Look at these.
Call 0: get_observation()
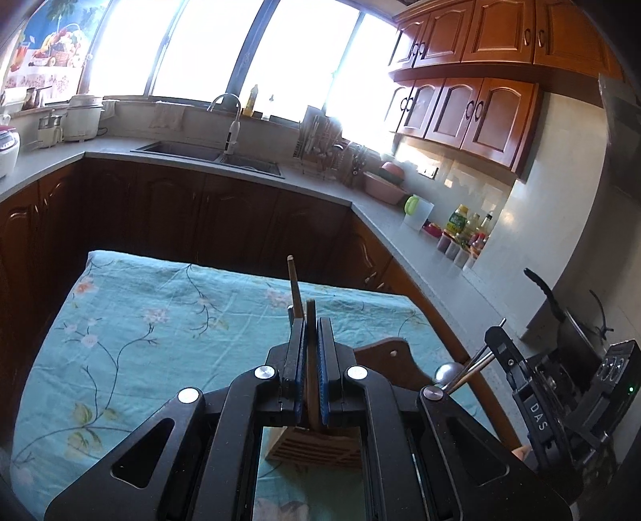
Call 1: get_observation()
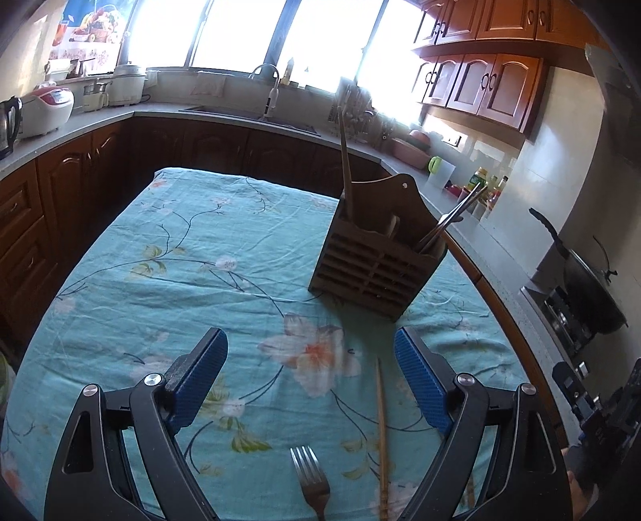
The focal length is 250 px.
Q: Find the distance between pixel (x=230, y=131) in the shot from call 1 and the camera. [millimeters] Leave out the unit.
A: 1082
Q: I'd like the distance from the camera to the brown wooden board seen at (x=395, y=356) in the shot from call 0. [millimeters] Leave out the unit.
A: 200
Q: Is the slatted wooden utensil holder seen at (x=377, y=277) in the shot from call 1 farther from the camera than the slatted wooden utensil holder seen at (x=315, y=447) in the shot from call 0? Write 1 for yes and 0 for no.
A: 1
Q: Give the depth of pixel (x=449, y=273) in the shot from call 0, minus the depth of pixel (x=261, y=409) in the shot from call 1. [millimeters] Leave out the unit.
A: 612
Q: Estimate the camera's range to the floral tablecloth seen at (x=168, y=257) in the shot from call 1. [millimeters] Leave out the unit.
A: 302
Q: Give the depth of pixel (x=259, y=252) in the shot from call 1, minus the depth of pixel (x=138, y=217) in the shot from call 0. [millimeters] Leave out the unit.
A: -627
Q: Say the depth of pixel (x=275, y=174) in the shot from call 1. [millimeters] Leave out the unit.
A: 1257
